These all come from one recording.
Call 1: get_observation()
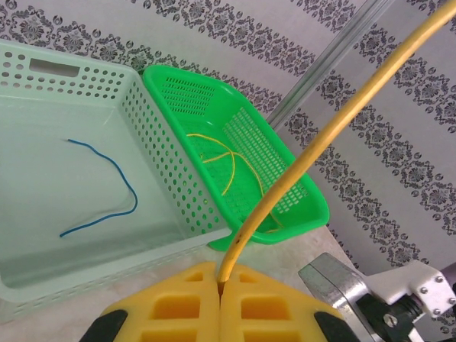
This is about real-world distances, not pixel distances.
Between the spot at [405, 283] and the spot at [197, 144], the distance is 19.5 inches.
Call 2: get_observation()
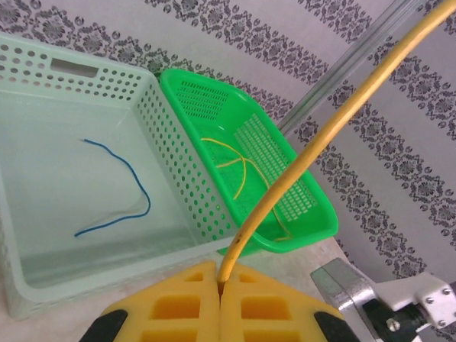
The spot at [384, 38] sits 28.6 inches from the camera.
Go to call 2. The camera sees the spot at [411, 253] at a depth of 25.9 inches.
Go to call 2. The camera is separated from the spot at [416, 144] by 26.3 inches.
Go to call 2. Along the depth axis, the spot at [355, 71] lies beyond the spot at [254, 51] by 5.1 inches.
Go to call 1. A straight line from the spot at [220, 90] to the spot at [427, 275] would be 22.5 inches long.
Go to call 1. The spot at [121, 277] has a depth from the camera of 12.9 inches.
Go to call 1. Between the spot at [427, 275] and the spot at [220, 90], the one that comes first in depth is the spot at [427, 275].
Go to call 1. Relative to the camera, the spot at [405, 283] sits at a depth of 5.8 inches.
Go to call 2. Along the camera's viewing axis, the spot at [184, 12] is 20.4 inches out.
